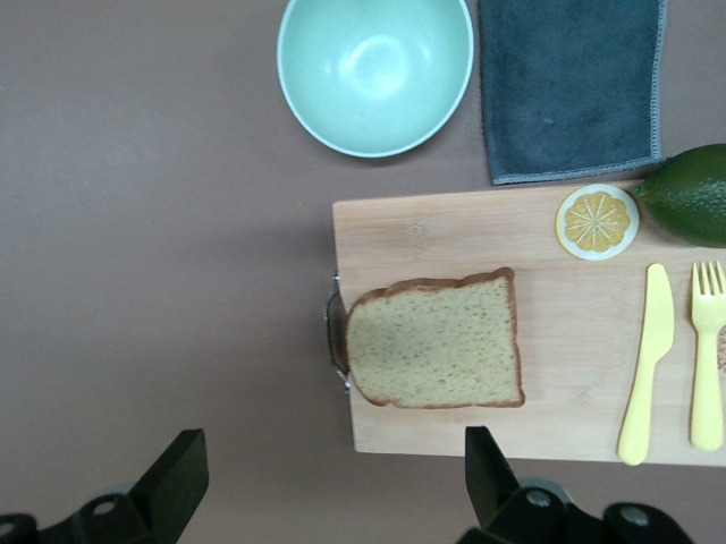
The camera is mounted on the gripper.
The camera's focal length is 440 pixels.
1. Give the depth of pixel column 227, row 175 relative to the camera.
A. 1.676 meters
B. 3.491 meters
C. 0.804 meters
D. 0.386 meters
D. 0.386 meters
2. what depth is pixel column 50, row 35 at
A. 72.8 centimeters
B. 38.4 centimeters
B. 38.4 centimeters
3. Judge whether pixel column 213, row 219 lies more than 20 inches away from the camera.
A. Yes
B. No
B. No
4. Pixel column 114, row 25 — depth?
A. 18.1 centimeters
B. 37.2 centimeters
B. 37.2 centimeters
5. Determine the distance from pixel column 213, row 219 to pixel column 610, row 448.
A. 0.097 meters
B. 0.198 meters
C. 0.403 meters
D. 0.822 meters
C. 0.403 meters
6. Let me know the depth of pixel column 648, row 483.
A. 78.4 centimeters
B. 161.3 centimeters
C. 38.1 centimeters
C. 38.1 centimeters
